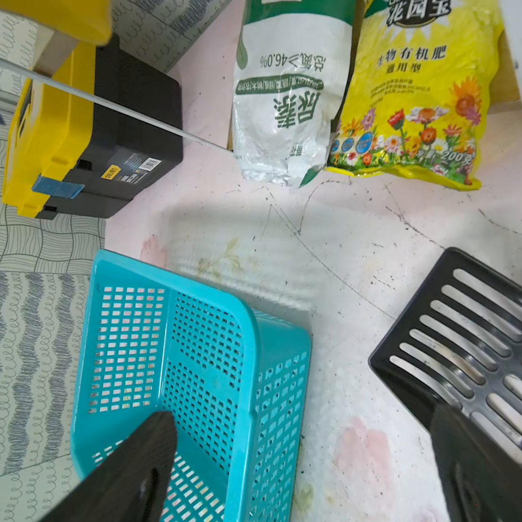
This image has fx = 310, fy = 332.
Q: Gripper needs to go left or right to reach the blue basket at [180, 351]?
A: Left
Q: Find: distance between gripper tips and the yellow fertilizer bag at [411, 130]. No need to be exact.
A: Roughly 15 centimeters
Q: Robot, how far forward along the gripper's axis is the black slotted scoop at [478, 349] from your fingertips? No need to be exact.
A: Roughly 9 centimeters
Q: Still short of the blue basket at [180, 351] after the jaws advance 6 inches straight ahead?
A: Yes
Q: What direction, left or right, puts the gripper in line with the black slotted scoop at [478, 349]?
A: Right
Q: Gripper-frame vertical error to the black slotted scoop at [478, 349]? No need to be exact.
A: Down: 6 centimeters
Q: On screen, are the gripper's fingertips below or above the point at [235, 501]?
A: Above
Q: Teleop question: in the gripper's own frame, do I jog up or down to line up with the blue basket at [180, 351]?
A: Down
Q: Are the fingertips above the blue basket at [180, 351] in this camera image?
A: No
